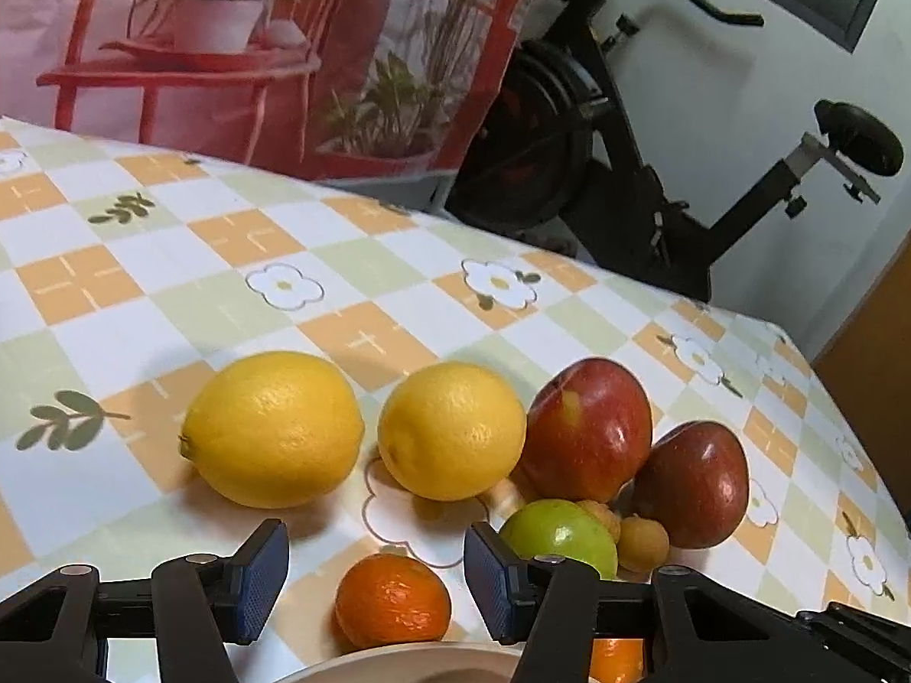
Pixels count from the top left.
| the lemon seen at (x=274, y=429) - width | 6.1 centimetres. |
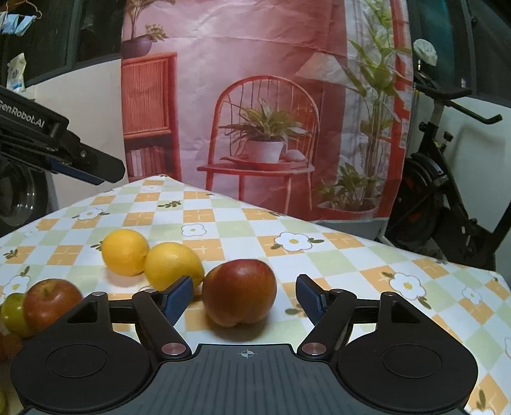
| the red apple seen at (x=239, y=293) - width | 6.6 centimetres. |
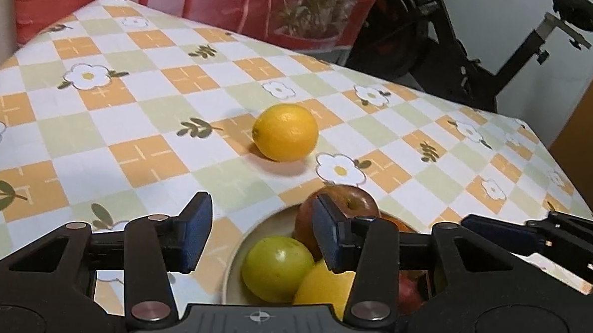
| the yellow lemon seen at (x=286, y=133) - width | 6.5 centimetres. |
